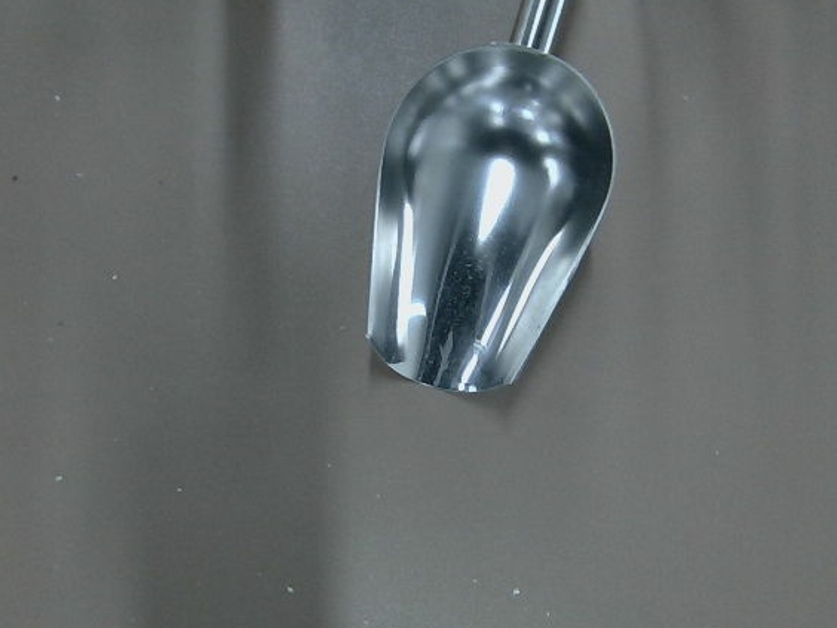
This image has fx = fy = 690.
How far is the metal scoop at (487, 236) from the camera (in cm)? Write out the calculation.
Real span ≈ 15.3 cm
Opposite edges: (469, 390), (513, 32)
Apparent span = √((513 - 469)² + (390 - 32)²) = 361 px
Distance = focal length × real span / apparent span = 690 × 15.3 / 361 = 29.2 cm
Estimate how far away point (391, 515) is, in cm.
31.7
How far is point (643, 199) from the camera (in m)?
0.327
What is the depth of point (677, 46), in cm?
33.2
